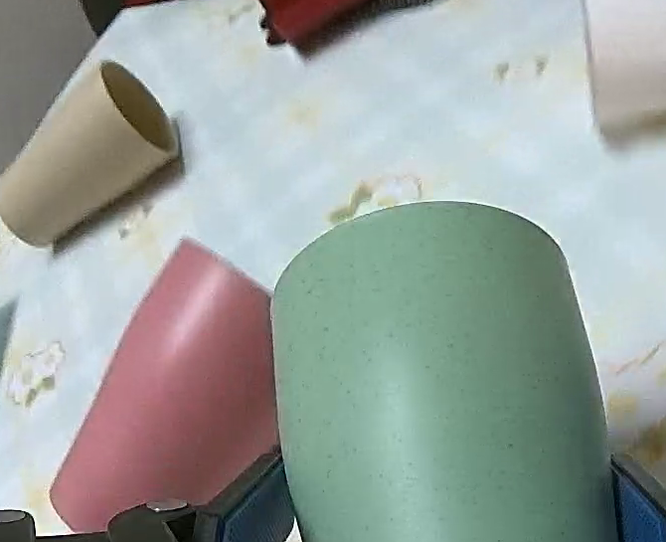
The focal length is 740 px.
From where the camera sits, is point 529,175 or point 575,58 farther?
point 575,58

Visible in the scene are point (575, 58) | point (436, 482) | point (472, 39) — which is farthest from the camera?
point (472, 39)

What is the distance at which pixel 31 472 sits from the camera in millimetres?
336

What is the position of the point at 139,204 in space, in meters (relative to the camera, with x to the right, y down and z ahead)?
(-0.114, -0.039, 0.426)

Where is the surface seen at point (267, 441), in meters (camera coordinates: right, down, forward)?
(-0.023, 0.057, 0.245)

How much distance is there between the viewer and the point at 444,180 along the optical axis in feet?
1.029

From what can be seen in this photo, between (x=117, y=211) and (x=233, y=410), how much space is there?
234 millimetres

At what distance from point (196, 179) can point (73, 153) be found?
73 mm

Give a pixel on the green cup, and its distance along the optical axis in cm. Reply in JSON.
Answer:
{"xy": [432, 428], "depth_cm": 10.9}

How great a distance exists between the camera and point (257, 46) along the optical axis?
476mm

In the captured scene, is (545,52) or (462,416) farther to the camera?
(545,52)

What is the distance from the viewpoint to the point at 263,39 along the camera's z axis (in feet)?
1.566

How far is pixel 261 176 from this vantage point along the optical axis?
37.9 cm

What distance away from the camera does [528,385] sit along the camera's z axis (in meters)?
0.112

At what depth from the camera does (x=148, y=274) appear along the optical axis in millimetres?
378

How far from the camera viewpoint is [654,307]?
230 millimetres

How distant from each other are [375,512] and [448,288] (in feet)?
0.123
